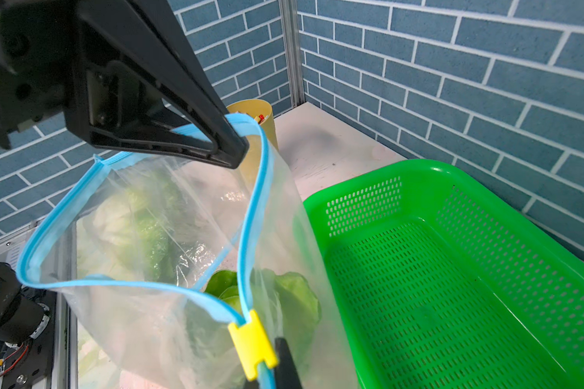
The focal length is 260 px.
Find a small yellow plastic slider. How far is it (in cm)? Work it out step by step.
Location: (249, 335)
Edges: (237, 351), (268, 338)
Apparent size = sqrt((268 - 237)^2 + (351 - 338)^2) = 34 px
Physical size ≈ 1.0 cm
Depth = focal length * physical size / apparent size = 260 * 1.0 / 34 = 7.6 cm
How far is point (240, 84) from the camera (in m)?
0.74
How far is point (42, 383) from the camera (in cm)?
39.9
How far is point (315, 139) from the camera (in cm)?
67.8
